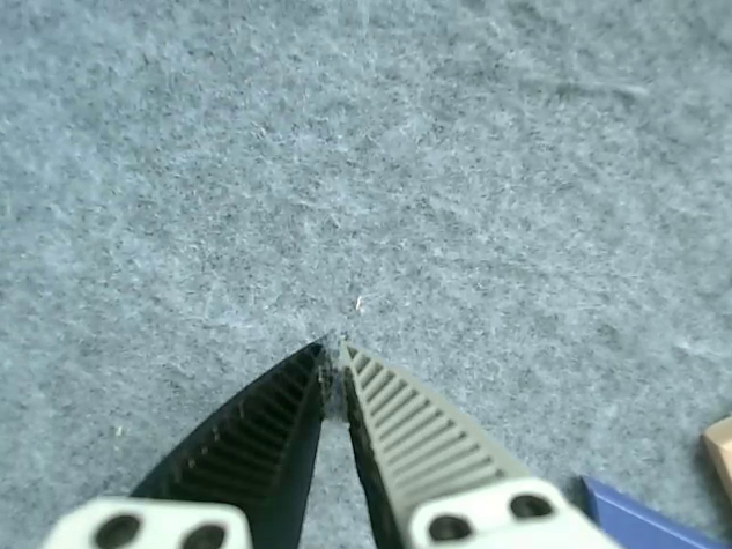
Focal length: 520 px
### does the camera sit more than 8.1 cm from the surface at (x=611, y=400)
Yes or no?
yes

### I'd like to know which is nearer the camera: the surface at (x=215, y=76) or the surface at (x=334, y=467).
the surface at (x=215, y=76)

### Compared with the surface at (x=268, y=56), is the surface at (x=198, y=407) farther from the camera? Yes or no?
yes

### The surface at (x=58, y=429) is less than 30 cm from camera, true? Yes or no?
yes

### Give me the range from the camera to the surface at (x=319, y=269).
about 14.5 cm

